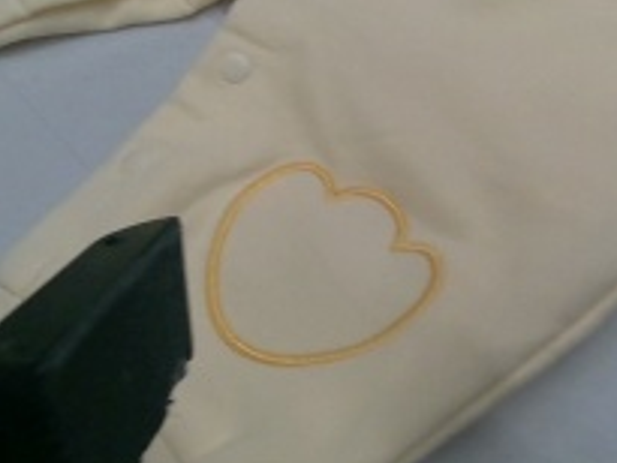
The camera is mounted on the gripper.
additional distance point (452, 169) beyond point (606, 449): 3.2 cm
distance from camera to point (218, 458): 15.1 cm
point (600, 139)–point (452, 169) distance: 4.5 cm
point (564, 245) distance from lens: 16.0 cm
